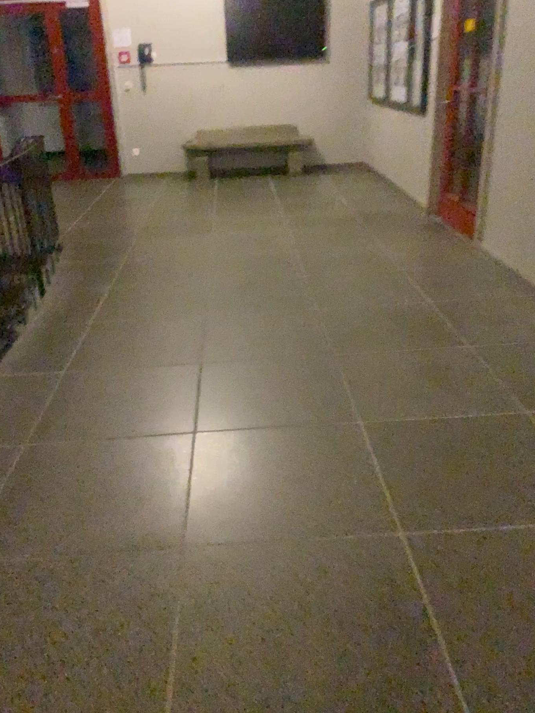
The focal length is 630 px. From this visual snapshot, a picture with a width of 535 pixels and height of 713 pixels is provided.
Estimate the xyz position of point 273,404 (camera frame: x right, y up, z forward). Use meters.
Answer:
(0.03, -0.21, 2.78)

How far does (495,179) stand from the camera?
4256 millimetres

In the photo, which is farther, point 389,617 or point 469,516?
point 469,516

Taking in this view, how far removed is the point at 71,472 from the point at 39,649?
0.81m

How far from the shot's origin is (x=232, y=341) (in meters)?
3.42

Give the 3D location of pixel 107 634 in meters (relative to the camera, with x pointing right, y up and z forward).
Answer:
(-0.42, -0.74, 1.69)

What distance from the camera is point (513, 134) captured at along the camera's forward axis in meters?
3.98

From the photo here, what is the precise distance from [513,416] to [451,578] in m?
1.00

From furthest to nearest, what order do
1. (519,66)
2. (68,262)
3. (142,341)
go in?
(68,262)
(519,66)
(142,341)

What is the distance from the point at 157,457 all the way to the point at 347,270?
248cm

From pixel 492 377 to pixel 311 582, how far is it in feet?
4.96

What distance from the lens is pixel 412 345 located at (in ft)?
10.8

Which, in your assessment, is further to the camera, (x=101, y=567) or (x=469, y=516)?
(x=469, y=516)

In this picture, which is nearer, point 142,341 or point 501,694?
point 501,694

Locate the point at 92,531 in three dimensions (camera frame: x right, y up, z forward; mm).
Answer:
(-569, -570, 2066)

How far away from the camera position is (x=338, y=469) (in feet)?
7.63

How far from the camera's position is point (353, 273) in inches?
174

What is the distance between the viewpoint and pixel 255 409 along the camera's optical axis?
2.73 meters

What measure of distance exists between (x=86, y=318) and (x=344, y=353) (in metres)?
1.63

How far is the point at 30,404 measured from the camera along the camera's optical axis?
9.43ft

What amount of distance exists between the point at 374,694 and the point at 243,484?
90 cm

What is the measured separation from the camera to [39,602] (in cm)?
180

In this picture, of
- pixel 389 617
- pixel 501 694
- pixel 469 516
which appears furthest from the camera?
pixel 469 516
